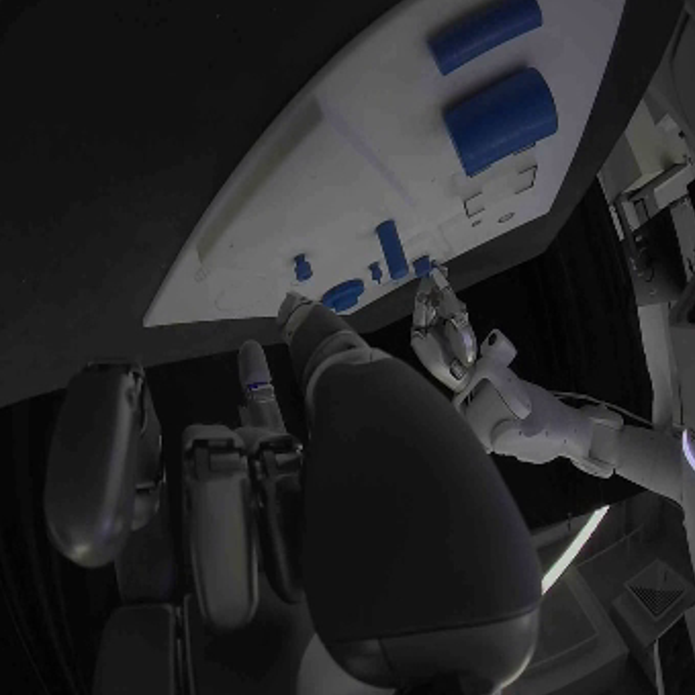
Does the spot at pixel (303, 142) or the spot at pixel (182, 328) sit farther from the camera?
The spot at pixel (182, 328) is more distant.
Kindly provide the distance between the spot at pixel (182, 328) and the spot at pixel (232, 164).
Straight line: 199 millimeters.
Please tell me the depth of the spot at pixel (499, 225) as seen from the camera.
The depth is 343 millimeters.
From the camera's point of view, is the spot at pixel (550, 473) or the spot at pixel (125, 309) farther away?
The spot at pixel (550, 473) sits farther back.
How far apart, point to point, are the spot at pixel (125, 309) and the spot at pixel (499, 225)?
Around 443 millimeters, point to point.
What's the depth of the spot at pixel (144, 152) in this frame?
Around 99 millimeters.
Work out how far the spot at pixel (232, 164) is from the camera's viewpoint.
The camera is 137 millimeters from the spot at pixel (232, 164).
